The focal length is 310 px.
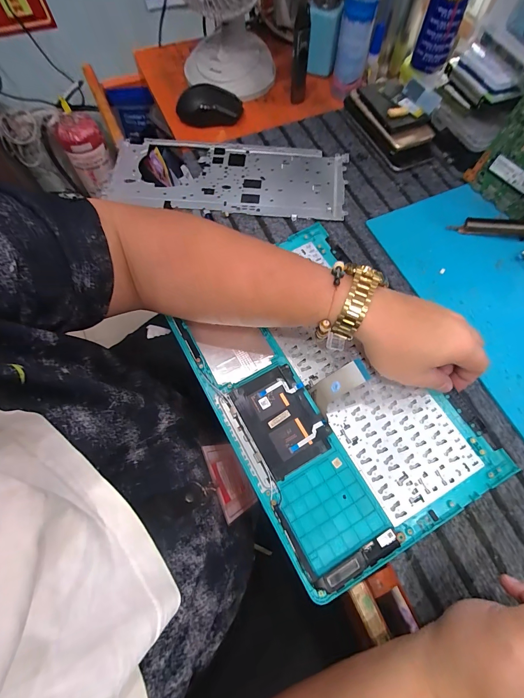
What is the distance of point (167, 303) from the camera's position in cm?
31.7

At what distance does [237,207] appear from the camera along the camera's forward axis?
1.482 ft

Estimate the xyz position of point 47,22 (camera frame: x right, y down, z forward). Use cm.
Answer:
(-66.5, -101.6, 108.7)

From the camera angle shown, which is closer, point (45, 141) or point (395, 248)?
point (395, 248)

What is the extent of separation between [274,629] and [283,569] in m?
0.070

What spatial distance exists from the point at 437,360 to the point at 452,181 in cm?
35.7

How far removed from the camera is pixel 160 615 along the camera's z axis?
19.2 cm

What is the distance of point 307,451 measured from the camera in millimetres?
308

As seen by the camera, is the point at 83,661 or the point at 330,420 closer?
the point at 83,661

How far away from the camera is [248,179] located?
47.2cm

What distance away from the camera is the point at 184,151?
19.99 inches

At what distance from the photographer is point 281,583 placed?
0.414m

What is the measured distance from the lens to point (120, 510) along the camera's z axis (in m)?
0.235

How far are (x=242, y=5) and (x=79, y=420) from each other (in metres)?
0.632

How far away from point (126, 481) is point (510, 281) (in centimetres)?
49.6

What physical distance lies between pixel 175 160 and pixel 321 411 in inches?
24.61

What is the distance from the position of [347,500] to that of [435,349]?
16.4 centimetres

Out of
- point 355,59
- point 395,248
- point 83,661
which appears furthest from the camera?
point 355,59

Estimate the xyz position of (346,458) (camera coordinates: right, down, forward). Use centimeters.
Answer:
(8.7, 11.3, 30.0)

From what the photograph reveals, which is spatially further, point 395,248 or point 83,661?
point 395,248

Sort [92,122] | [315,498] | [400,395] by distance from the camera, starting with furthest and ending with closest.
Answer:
[92,122] → [400,395] → [315,498]

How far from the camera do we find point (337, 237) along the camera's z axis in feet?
1.399

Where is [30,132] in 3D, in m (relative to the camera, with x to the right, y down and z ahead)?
(-0.824, -0.767, 1.219)
